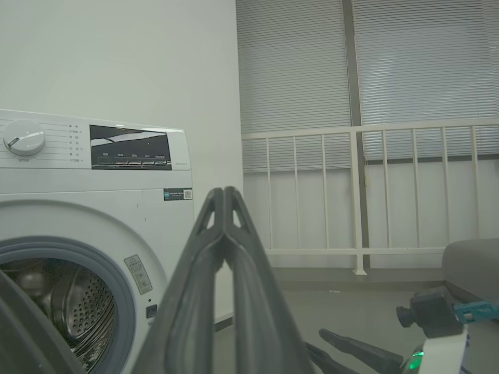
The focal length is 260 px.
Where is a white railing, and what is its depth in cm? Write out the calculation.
Pixel: (330, 130)
Edge pixels: (402, 123), (410, 254)
Size in pixels = √((410 - 402)² + (254 - 123)²) = 131 px
Real size ≈ 83.0 cm
Depth = focal length × real size / size in pixels = 260 × 83.0 / 131 = 164.7 cm
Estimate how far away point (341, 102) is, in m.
1.706
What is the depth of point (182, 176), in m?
0.548
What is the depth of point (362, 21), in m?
1.634
